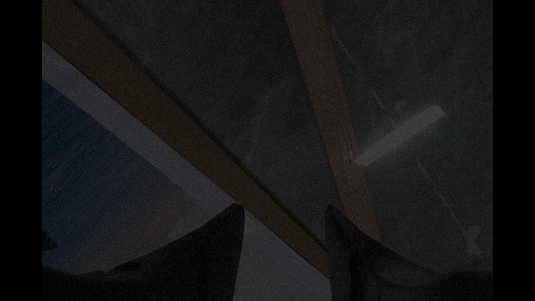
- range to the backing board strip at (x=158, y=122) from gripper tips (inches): 3.5
